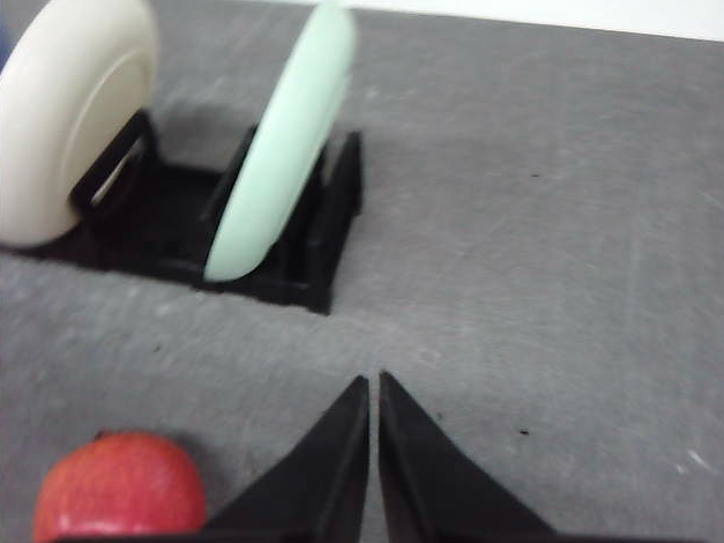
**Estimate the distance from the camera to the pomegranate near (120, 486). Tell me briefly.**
Depth: 23.8 centimetres.

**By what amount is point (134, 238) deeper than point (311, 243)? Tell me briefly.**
Just about 9.5 centimetres.

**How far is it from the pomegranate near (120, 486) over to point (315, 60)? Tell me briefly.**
~22.1 centimetres

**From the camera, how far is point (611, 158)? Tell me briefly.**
About 49.1 centimetres from the camera.

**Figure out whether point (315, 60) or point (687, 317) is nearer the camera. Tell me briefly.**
point (315, 60)

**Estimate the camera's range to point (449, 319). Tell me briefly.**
38.0 centimetres.

